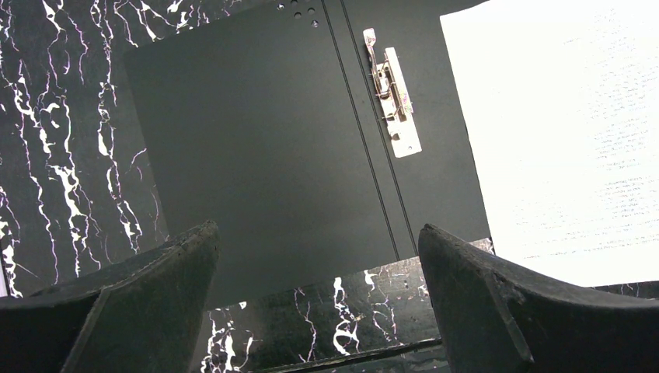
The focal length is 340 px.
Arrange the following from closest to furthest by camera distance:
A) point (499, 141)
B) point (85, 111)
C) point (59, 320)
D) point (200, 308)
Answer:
point (59, 320) → point (200, 308) → point (499, 141) → point (85, 111)

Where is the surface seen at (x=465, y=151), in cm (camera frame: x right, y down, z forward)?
(14.5, -4.0, 34.2)

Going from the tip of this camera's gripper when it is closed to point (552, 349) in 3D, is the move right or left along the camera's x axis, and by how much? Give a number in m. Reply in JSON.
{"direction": "right", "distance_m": 0.046}

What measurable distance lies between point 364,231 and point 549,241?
0.611ft

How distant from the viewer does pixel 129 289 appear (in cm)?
8.2

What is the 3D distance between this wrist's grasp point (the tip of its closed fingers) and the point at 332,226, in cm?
20.7

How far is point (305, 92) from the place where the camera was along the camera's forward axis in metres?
0.358

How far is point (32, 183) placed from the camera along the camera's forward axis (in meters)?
0.389

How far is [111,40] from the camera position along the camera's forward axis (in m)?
0.380

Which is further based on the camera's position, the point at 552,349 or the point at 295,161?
the point at 295,161

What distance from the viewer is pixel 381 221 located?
350 millimetres

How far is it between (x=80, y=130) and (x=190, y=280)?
14.42 inches

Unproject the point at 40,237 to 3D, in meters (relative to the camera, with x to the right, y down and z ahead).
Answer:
(-0.331, 0.056, 0.388)

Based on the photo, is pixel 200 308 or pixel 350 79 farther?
pixel 350 79

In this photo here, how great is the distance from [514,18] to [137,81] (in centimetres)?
41.0

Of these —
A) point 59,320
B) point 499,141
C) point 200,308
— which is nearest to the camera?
point 59,320

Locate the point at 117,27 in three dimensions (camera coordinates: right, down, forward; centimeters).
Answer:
(-23.5, -18.6, 38.0)

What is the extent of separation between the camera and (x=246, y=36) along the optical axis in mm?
365

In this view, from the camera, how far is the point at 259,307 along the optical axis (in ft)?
1.190

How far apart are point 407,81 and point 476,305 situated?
0.296 metres

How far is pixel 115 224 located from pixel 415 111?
35.4 centimetres

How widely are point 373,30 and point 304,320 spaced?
0.315m

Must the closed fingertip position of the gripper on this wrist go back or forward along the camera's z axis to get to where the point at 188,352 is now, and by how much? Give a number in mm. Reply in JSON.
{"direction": "back", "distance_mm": 32}

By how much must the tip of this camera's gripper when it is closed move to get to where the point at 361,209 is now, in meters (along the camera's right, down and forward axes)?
(0.042, 0.003, 0.203)

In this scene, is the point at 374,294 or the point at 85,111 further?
the point at 85,111

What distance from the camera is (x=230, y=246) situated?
36.5 centimetres

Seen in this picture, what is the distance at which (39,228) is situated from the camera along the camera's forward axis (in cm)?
38.8
